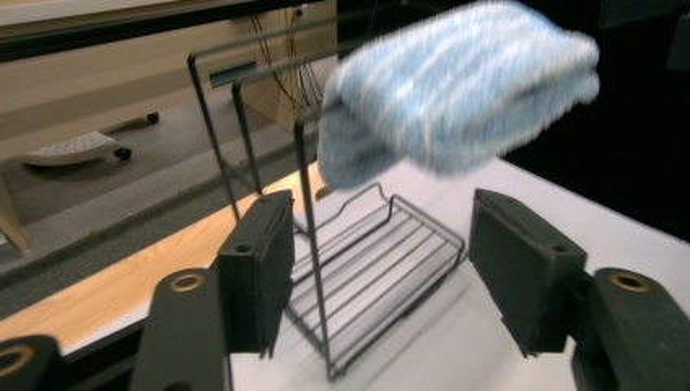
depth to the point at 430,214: 48.8 cm.
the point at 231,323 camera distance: 7.3 cm.
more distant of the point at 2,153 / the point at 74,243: The point at 74,243.
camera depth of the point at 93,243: 124.6 cm.
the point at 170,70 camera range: 128.0 cm.
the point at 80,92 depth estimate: 112.2 cm.
